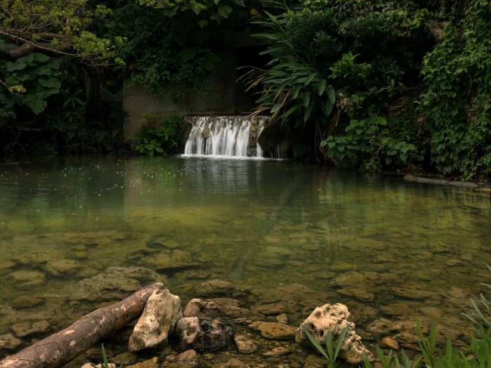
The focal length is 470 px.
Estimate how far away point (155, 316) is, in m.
2.521
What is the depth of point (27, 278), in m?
3.520
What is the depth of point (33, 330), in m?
2.711
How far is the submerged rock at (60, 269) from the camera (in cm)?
372.9
